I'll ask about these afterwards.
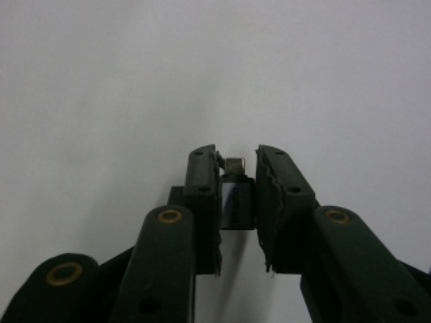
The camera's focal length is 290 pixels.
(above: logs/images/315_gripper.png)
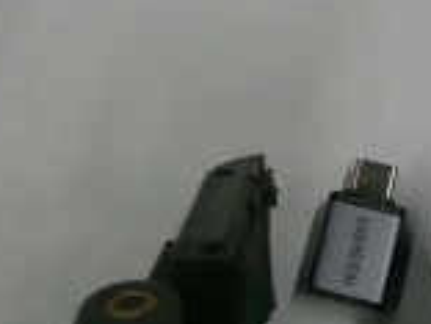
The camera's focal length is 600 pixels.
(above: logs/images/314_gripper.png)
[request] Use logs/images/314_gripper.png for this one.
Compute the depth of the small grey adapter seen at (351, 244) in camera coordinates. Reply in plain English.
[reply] That's 4.1 inches.
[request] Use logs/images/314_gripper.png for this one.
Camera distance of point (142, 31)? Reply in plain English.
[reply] Roughly 5.3 inches.
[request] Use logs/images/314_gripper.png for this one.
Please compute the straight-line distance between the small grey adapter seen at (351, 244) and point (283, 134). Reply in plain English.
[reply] The distance is about 1.1 inches.
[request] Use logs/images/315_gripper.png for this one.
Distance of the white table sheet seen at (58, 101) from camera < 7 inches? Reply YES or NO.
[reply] YES.
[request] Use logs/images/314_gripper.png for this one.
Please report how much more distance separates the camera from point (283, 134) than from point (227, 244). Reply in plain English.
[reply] Approximately 1.9 inches.
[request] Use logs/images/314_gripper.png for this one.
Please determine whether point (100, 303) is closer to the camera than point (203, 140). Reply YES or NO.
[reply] YES.
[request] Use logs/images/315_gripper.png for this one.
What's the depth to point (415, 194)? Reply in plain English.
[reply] Somewhere near 5.1 inches.
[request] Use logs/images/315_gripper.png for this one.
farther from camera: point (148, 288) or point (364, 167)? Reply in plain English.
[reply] Point (364, 167) is deeper.
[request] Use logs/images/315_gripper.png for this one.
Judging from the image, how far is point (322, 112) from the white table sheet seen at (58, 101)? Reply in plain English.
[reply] About 5.0 inches apart.
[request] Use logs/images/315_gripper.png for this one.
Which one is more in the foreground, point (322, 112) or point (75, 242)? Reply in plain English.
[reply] Point (75, 242) is nearer.
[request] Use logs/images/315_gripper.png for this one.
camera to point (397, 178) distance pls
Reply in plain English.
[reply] Roughly 5.2 inches from the viewpoint.
